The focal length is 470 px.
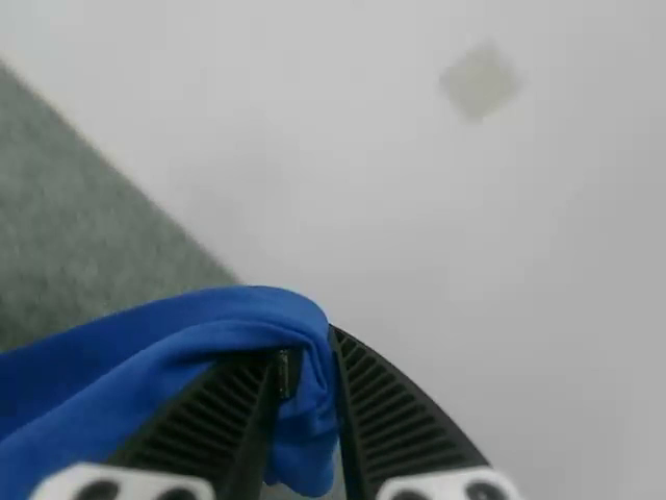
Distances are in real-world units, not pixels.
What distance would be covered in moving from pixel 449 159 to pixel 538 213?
11.4cm

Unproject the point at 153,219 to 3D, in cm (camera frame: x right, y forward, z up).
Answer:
(-22.3, 55.6, 3.7)

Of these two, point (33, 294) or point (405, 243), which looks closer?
point (33, 294)

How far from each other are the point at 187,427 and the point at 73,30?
56.0cm

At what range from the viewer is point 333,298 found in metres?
0.617

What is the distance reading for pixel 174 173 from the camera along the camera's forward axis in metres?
0.564

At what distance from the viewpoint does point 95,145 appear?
0.565 meters

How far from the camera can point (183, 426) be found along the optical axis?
8.9 centimetres

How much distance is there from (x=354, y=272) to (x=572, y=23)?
0.348m

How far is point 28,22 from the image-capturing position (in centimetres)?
50.8

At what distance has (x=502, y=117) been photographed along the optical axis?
0.482 meters

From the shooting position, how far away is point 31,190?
18.70 inches

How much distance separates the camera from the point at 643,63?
1.471 feet

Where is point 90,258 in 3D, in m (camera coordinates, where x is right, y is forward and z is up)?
(-0.252, 0.471, -0.008)

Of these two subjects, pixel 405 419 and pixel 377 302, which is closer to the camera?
pixel 405 419

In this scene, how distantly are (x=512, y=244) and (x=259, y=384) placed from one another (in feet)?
1.573

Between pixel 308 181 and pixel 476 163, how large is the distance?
0.188 metres

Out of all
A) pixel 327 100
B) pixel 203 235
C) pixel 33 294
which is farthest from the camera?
pixel 203 235

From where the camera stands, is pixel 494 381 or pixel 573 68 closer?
pixel 573 68

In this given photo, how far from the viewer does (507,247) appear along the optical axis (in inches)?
21.16

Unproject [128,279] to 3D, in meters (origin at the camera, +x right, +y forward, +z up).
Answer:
(-0.220, 0.485, -0.030)

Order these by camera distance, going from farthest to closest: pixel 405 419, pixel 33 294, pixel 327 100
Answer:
pixel 327 100 → pixel 33 294 → pixel 405 419

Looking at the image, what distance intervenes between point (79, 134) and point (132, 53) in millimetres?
126
